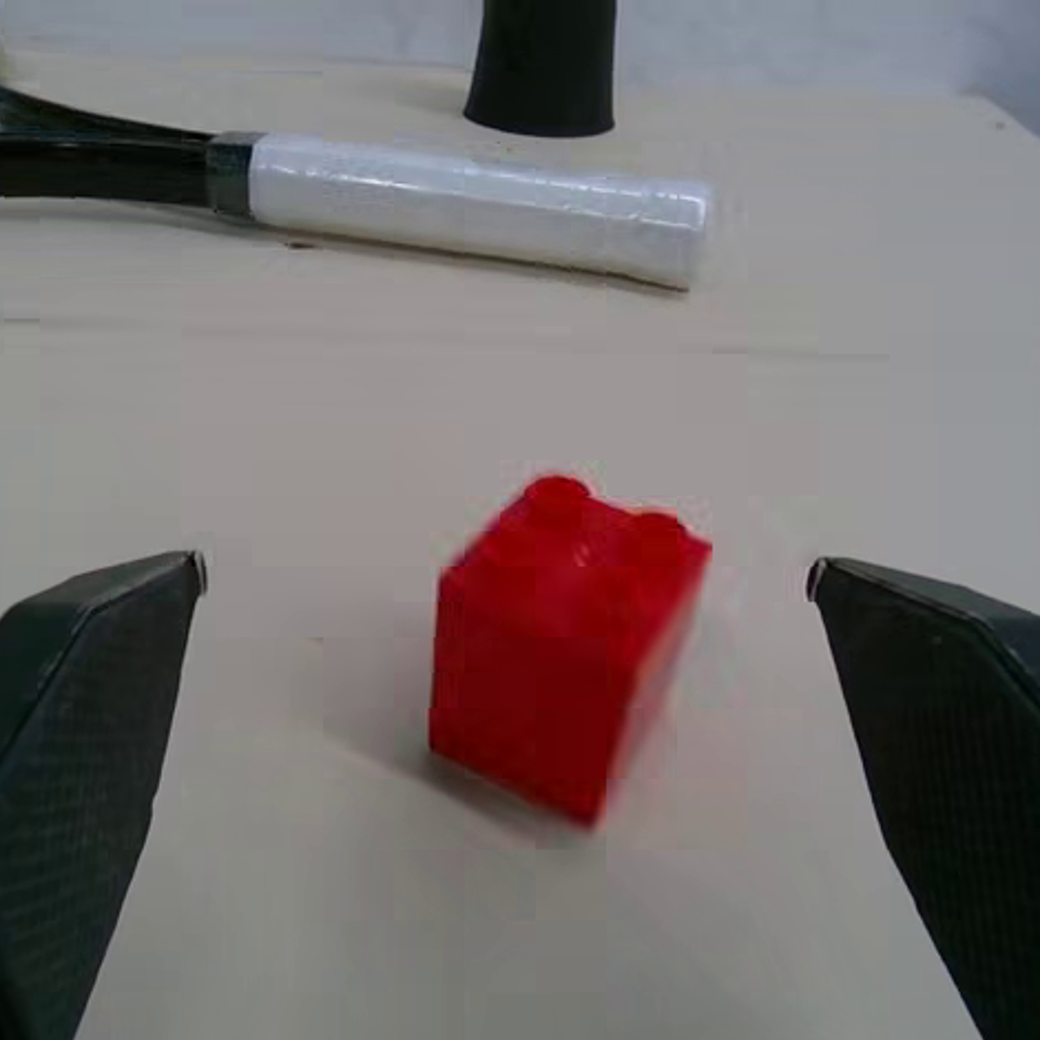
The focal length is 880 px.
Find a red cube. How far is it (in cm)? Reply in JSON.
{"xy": [563, 647], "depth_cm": 11.7}
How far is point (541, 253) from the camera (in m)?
0.302
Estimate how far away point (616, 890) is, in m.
0.120
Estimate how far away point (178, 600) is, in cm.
9.3
